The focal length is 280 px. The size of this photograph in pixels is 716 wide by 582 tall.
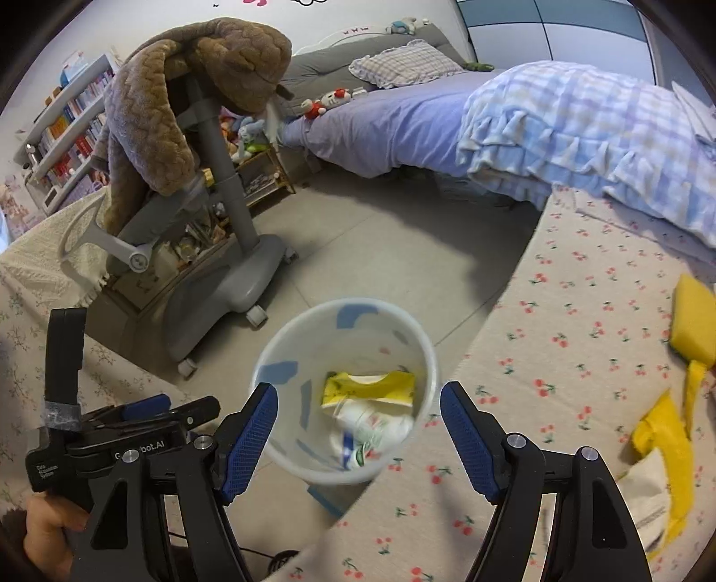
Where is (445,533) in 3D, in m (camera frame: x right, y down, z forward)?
(0.054, 0.139, 0.129)

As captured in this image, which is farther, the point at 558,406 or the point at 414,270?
the point at 414,270

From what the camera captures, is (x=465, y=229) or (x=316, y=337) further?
(x=465, y=229)

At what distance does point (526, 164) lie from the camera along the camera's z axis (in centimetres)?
32.4

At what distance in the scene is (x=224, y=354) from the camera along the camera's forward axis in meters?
0.793

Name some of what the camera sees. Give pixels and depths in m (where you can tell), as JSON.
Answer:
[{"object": "bed", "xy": [559, 117]}, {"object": "bottles", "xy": [376, 430], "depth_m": 0.317}, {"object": "yellow sponge", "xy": [696, 323]}, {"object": "cherry-print table", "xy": [581, 340], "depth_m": 0.171}, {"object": "wrapper", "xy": [367, 387], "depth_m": 0.343}]

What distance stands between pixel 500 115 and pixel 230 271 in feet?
2.950

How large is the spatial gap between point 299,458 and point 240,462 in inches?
7.59

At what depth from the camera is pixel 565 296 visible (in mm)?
199

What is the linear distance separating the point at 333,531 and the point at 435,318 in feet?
1.730

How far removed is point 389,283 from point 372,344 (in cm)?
42.2

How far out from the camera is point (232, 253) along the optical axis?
99.6 cm

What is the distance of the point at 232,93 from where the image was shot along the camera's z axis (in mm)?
478

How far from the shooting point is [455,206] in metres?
0.865

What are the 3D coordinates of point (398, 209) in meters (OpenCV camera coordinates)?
(0.141, -0.391, 0.965)

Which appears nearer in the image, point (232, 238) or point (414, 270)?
point (414, 270)

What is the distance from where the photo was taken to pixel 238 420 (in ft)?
0.275

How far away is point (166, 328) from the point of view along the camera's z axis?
850mm
